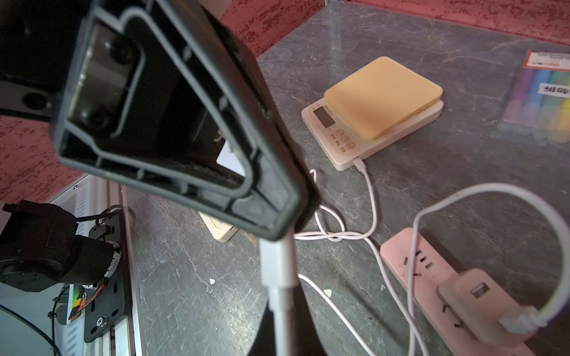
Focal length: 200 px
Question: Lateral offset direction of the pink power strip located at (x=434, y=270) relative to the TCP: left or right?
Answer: right

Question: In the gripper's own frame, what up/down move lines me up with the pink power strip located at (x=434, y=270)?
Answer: 7.4 cm down

